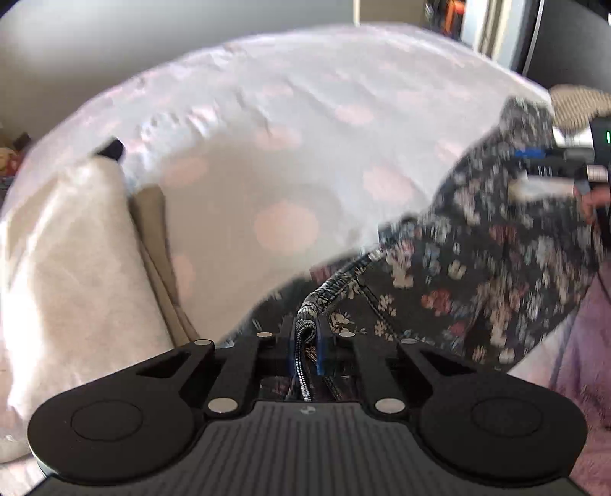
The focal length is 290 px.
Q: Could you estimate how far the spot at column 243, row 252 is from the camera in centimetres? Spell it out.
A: thirty-one centimetres
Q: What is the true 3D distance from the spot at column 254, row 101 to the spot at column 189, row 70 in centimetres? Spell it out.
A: thirty-eight centimetres
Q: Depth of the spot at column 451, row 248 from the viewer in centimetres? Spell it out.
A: twenty-five centimetres
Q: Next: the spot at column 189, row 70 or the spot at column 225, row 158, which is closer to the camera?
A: the spot at column 225, row 158
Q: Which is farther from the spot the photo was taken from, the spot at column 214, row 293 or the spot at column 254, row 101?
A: the spot at column 254, row 101
